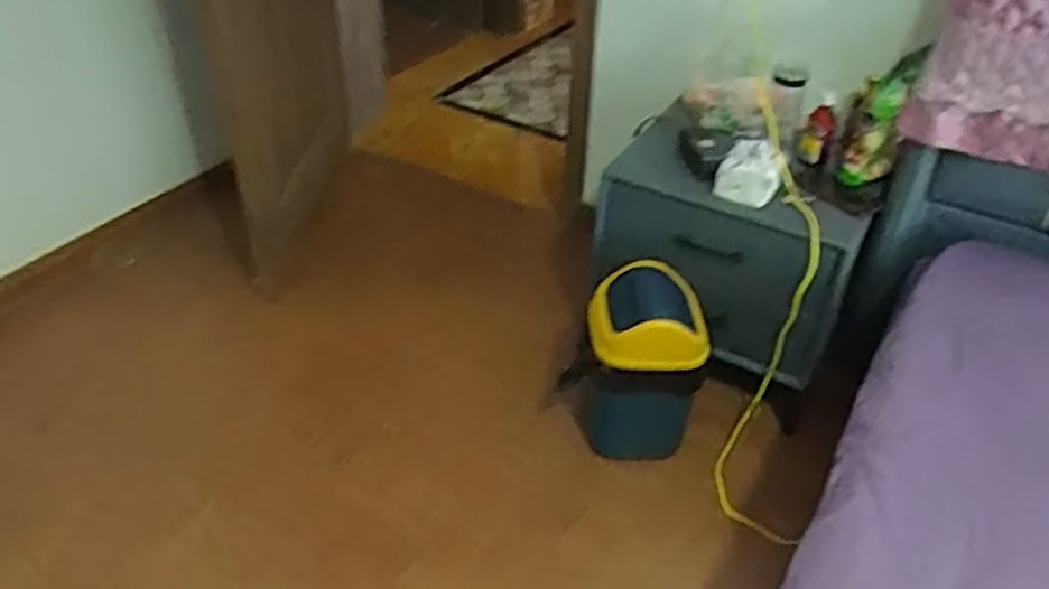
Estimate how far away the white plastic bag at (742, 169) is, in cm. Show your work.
Opposite edges: (751, 139), (751, 208)
Actual size ≈ 12.9 cm
Size in pixels = 208 - 139 = 69 px
Focal length ≈ 840 px
Depth = focal length * actual size / size in pixels = 840 * 12.9 / 69 = 157.0 cm
